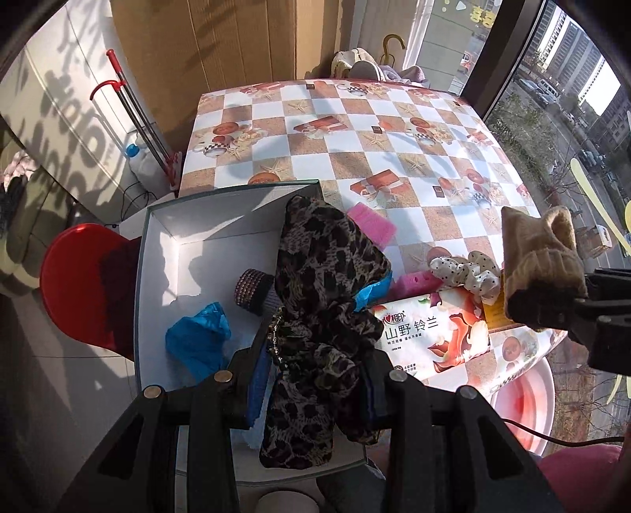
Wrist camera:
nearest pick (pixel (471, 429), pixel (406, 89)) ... Pixel (471, 429).
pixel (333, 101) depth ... 0.447 m.
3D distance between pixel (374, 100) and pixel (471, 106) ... 0.384 m.
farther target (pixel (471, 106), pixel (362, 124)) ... Pixel (471, 106).
